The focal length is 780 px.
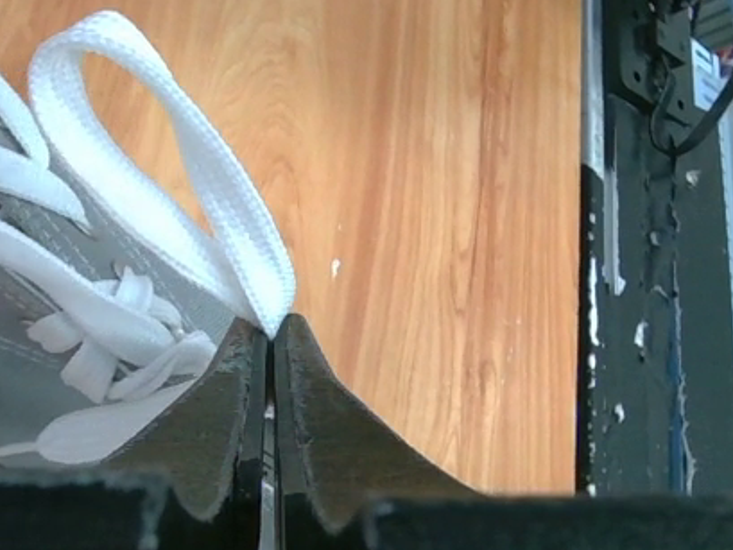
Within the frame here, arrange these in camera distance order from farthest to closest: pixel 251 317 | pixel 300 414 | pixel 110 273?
1. pixel 110 273
2. pixel 251 317
3. pixel 300 414

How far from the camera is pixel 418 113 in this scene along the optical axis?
1.079 ft

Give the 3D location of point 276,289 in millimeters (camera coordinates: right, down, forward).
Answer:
(-15, 2, 125)

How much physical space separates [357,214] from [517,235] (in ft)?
0.30

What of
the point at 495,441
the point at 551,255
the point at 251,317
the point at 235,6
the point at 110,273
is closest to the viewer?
the point at 251,317

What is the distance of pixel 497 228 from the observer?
0.35 metres

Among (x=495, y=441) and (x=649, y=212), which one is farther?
(x=649, y=212)

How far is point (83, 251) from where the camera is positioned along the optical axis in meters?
0.16

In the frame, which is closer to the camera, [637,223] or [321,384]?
[321,384]

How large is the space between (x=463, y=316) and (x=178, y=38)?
156 millimetres

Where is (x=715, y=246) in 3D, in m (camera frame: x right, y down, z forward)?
(0.193, -0.017, 0.455)

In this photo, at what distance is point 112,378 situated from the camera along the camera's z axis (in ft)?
0.55

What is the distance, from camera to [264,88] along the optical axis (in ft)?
0.92

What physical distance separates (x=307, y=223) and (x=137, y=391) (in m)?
0.13

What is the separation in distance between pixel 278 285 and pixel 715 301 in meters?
0.38

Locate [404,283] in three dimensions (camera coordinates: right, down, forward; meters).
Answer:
(0.014, 0.003, 0.306)

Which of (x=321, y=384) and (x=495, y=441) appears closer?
(x=321, y=384)

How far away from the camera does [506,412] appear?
0.33m

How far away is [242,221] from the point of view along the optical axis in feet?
0.40

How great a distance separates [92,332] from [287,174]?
0.435ft

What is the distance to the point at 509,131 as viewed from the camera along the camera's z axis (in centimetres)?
36.5

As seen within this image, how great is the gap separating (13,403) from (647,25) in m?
0.40

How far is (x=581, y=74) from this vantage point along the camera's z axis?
0.41 meters
